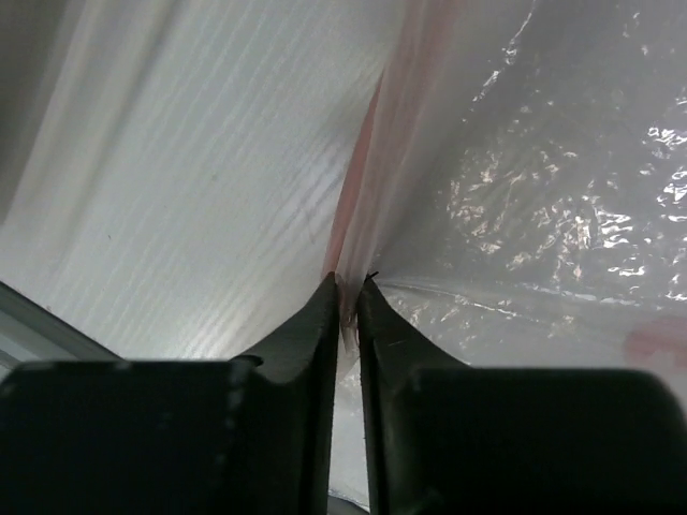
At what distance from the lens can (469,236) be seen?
0.161 m

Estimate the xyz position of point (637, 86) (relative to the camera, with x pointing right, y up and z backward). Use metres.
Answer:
(0.100, 0.055, -0.140)

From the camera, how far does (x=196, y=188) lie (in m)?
0.165

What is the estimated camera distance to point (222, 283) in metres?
0.179

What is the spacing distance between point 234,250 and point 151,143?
5.1 centimetres

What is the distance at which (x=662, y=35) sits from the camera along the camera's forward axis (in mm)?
129

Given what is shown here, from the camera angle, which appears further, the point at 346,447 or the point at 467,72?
the point at 346,447

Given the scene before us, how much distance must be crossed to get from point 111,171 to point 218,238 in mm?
48

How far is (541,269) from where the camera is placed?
16.0cm

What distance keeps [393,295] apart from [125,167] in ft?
0.380

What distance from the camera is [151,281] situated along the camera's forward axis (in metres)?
0.183

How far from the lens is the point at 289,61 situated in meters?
0.142

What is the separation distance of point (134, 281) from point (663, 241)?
0.212m

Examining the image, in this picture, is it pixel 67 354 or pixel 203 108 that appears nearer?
pixel 203 108

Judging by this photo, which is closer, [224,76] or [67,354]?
[224,76]

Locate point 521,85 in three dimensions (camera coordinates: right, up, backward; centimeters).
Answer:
(6.3, 5.8, -14.5)

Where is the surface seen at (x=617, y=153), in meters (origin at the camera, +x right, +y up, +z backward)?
(0.098, 0.034, -0.148)

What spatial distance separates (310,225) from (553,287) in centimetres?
9.7

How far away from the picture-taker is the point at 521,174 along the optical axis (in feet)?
0.503

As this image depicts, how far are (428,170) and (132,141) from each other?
11.2 centimetres

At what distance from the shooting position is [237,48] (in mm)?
143
